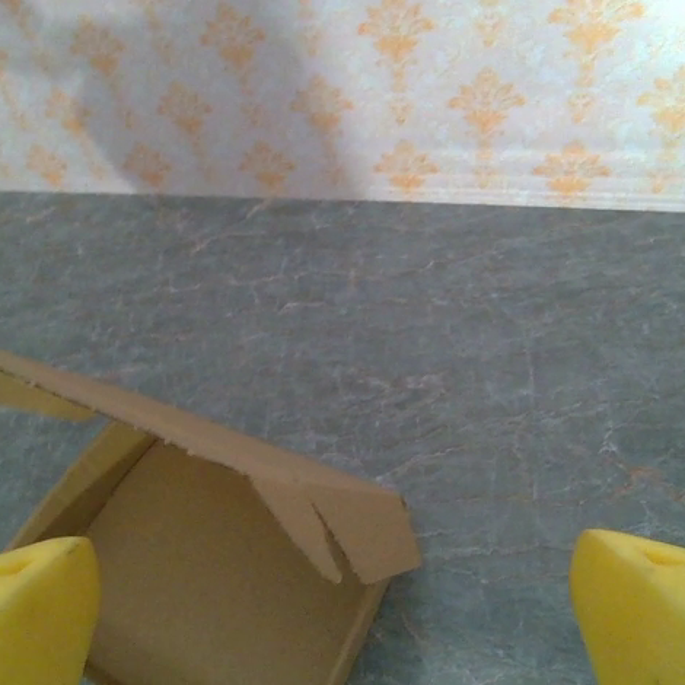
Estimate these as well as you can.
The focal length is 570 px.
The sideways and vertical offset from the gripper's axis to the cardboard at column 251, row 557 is 4.7cm to the left and 18.9cm down.
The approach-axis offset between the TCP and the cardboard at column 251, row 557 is 18.0cm.
